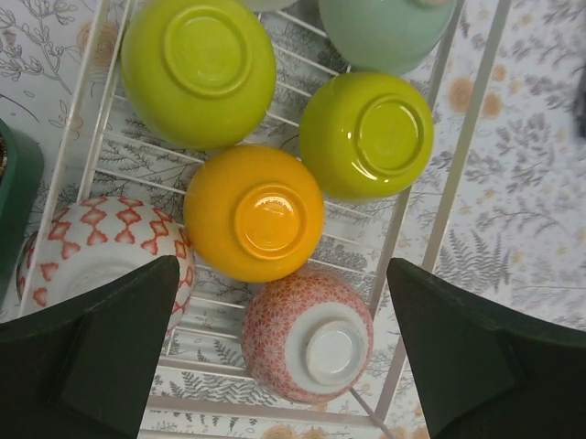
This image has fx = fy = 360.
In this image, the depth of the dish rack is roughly 0.297 meters.
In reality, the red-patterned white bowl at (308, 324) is 0.102 meters wide.
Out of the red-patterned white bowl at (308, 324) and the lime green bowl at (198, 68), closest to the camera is the lime green bowl.
